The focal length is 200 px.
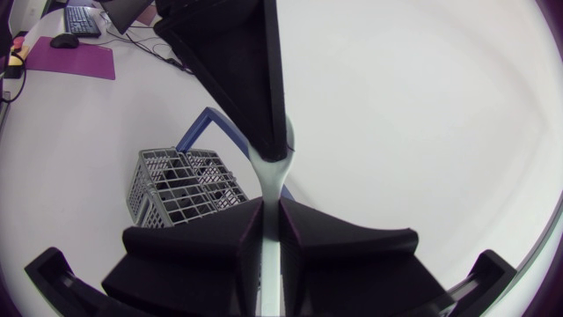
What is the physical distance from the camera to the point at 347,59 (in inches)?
26.93

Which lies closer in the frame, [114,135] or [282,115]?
[282,115]

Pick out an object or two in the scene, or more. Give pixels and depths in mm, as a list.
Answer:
- pale green utensil (271,177): 93 mm

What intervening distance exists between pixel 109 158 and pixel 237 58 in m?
0.36

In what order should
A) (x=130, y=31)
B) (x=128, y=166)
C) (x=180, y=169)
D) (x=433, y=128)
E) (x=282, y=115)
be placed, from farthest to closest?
1. (x=130, y=31)
2. (x=433, y=128)
3. (x=128, y=166)
4. (x=180, y=169)
5. (x=282, y=115)

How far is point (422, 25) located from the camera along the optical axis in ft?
1.69

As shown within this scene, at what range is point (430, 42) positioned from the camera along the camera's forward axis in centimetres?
50.9

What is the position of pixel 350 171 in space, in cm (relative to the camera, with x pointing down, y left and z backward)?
(8.3, -28.0, -68.8)

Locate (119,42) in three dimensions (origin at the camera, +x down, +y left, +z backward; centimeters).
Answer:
(-46.0, 67.1, -58.3)

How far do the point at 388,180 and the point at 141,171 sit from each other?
2.331 feet

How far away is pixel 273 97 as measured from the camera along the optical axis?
83 millimetres

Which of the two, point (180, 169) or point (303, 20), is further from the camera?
point (303, 20)

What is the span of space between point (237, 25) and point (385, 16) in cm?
85.2

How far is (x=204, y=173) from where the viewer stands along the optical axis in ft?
0.94

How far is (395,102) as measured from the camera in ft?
1.99

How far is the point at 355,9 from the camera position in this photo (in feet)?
2.12

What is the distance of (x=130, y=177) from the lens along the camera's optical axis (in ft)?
0.98

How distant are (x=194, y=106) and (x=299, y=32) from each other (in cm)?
54.7
